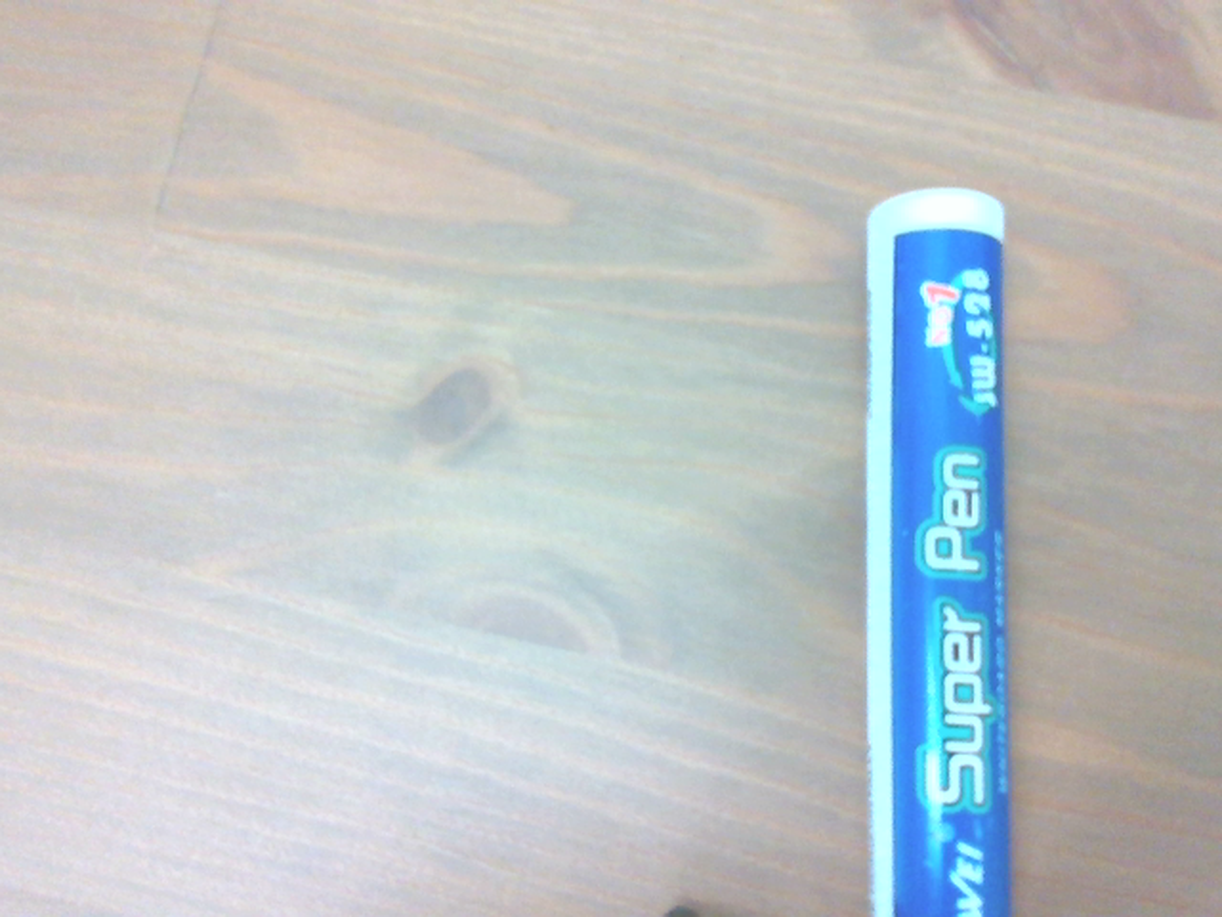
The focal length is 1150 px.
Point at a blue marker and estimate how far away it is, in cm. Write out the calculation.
Pixel: (936, 459)
Opposite edges: (868, 554), (1003, 552)
Size in the image = sqrt((1003 - 868)^2 + (554 - 552)^2) = 135 px
True size: about 1.7 cm
Depth = focal length * true size / size in the image = 1150 * 1.7 / 135 = 14.5 cm
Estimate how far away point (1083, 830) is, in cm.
15.1
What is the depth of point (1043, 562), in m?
0.157
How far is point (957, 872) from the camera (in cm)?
13.7
